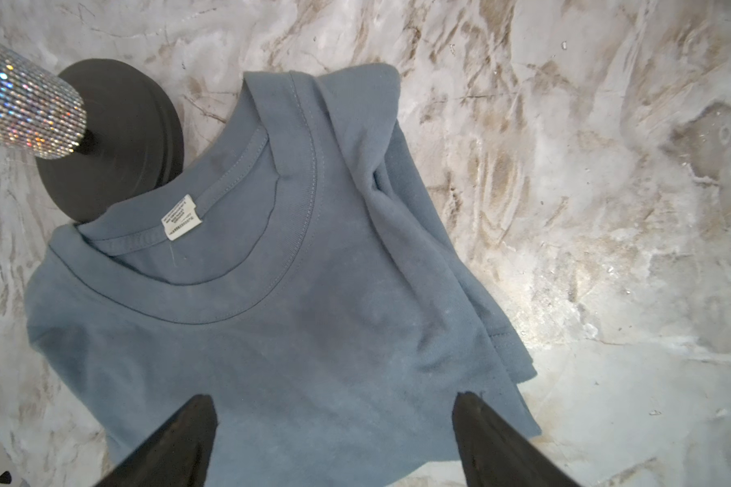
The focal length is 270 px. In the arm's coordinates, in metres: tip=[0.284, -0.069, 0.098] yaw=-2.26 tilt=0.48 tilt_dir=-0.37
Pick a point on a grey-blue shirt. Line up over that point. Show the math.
Grey-blue shirt: at (289, 315)
Where the gripper would land: (356, 338)
Error right in the image: about -0.042 m
Error up in the image: about 0.012 m
Image right, in the arm's axes = (cos(yaw), sin(yaw)) = (cos(-2.26), sin(-2.26)) = (-0.636, -0.772)
Image up, in the arm's axes = (-sin(yaw), cos(yaw)) = (0.772, -0.636)
Move = error right * image right + error up * image up = -0.042 * (-0.636, -0.772) + 0.012 * (0.772, -0.636) = (0.036, 0.025) m
New position = tip + move = (0.284, -0.069) + (0.036, 0.025) = (0.320, -0.044) m
Distance to move = sqrt(0.036^2 + 0.025^2) = 0.044 m
Lined up already (within 0.02 m)? 0.044 >= 0.02, so no
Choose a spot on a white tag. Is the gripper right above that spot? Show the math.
White tag: at (179, 216)
Where the gripper would land: (356, 338)
Error right in the image: about -0.112 m
Error up in the image: about 0.071 m
Image right, in the arm's axes = (cos(yaw), sin(yaw)) = (cos(-2.26), sin(-2.26)) = (-0.636, -0.772)
Image up, in the arm's axes = (-sin(yaw), cos(yaw)) = (0.772, -0.636)
Move = error right * image right + error up * image up = -0.112 * (-0.636, -0.772) + 0.071 * (0.772, -0.636) = (0.126, 0.041) m
New position = tip + move = (0.284, -0.069) + (0.126, 0.041) = (0.410, -0.028) m
Distance to move = sqrt(0.126^2 + 0.041^2) = 0.133 m
Lined up (within 0.02 m)? 0.133 >= 0.02, so no
